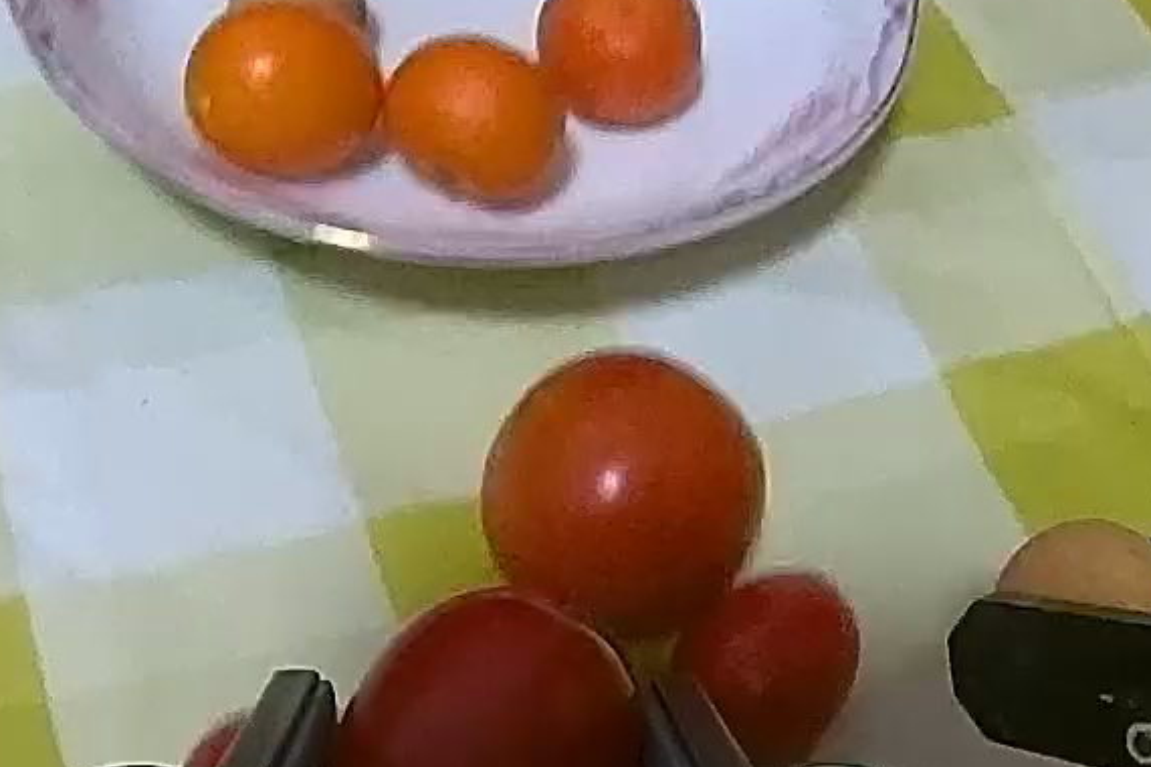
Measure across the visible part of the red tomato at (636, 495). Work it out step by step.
Physical size: about 4.2 cm
Edges: (504, 426), (747, 553)
Apparent size = sqrt((747 - 504)^2 + (553 - 426)^2) = 274 px
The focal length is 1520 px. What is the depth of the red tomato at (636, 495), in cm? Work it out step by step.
Depth = focal length * physical size / apparent size = 1520 * 4.2 / 274 = 23.3 cm
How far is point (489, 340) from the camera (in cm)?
27.6
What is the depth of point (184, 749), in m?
0.222
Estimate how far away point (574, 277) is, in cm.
28.5
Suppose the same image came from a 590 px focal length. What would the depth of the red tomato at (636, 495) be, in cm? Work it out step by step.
Depth = focal length * physical size / apparent size = 590 * 4.2 / 274 = 9.0 cm
